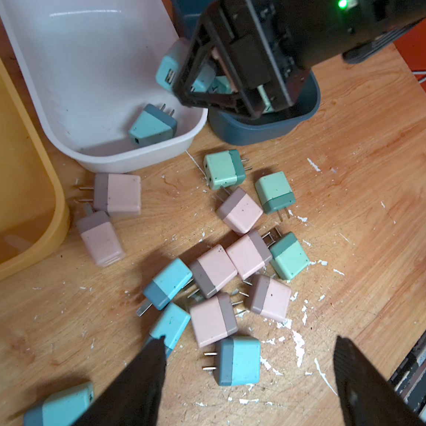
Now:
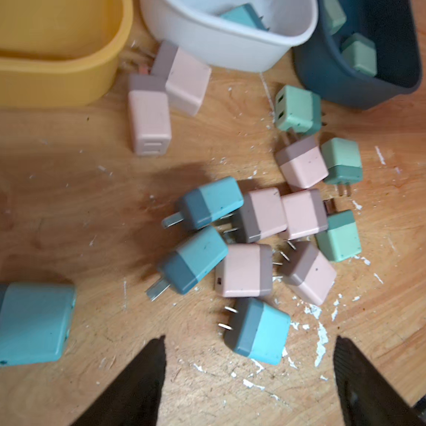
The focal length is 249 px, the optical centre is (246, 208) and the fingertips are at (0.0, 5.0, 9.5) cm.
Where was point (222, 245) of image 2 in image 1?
[183, 313]
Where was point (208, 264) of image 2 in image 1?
[176, 332]
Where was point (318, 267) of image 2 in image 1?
[273, 292]
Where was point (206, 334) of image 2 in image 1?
[199, 376]
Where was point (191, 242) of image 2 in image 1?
[158, 322]
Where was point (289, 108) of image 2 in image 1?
[213, 174]
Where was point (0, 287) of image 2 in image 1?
[38, 407]
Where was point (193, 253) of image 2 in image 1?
[162, 330]
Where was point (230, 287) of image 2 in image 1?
[201, 339]
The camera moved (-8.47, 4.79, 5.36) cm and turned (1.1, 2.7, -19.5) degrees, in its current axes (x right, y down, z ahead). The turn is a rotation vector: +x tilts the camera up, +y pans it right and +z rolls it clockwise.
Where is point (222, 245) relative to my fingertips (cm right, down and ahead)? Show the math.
Match in image 1: (183, 313)
Lens distortion: small
With the camera's turn undone = (183, 313) rotated by (-1.1, -2.7, 19.5) degrees = (137, 291)
Parallax in x = 137 - 222 = -85 px
Pixels from centre = 137 - 246 = -109 px
Depth = (focal length · move right - pixels from centre · move ahead) / parallax = (249 · (-8.47) - (-109) · 5.36) / (-85) = (-2109.03 - (-584.24)) / (-85) = -1524.79 / (-85) = 17.9 cm
Right of the camera ≈ -1.7 cm
Down from the camera ≈ 2.5 cm
From the fingertips = (right, down, depth) - fingertips = (-1.7, 2.5, 17.9) - (0.0, 5.0, 9.5) = (-1.7, -2.5, 8.4) cm
Between the fingers? no
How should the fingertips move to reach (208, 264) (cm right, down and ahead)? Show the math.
Match in image 1: (176, 332)
Lens distortion: small
With the camera's turn undone = (176, 332) rotated by (-1.1, -2.7, 19.5) degrees = (123, 307)
Parallax in x = 123 - 208 = -85 px
Pixels from centre = 123 - 246 = -123 px
Depth = (focal length · move right - pixels from centre · move ahead) / parallax = (249 · (-8.47) - (-123) · 5.36) / (-85) = (-2109.03 - (-659.28)) / (-85) = -1449.75 / (-85) = 17.1 cm
Right of the camera ≈ -2.6 cm
Down from the camera ≈ 3.6 cm
From the fingertips = (right, down, depth) - fingertips = (-2.6, 3.6, 17.1) - (0.0, 5.0, 9.5) = (-2.6, -1.4, 7.6) cm
Between the fingers? no
